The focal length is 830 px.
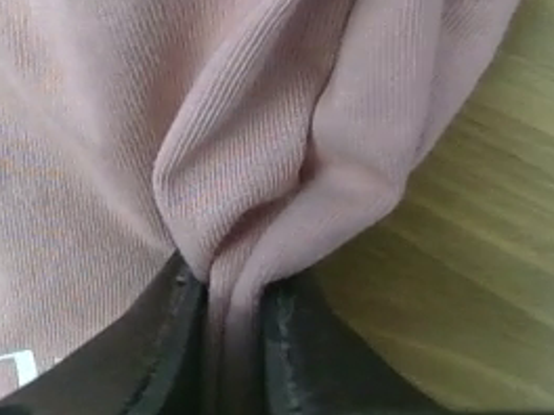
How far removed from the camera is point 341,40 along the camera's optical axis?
4.56 inches

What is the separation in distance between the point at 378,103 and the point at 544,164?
0.118 ft

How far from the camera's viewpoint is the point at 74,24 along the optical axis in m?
0.12

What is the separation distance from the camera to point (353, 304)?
6.03 inches

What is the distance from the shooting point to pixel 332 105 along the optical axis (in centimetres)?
11.5

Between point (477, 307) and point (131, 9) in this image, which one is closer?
point (131, 9)

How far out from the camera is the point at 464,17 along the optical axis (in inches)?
4.74

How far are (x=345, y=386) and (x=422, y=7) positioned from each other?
0.06 m

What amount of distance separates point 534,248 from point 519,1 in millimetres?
42

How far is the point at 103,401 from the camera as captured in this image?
0.259 feet

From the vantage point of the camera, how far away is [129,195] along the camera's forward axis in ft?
0.43

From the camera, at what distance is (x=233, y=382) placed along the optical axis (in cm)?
11.8

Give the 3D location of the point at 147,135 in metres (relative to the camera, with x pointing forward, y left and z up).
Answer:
(0.125, 0.020, 0.011)

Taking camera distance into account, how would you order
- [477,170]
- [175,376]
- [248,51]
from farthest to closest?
[477,170], [248,51], [175,376]

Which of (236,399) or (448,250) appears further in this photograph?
(448,250)

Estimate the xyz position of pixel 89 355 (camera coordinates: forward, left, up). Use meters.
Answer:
(0.093, 0.021, -0.016)

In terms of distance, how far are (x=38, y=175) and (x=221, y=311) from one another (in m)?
0.04

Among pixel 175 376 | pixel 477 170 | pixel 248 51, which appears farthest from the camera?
pixel 477 170

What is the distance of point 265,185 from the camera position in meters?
0.12

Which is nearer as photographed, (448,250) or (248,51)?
(248,51)

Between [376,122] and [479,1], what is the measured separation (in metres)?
0.02

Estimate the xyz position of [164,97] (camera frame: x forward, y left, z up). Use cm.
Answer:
(12.3, 1.7, 1.6)

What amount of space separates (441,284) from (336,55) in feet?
0.17
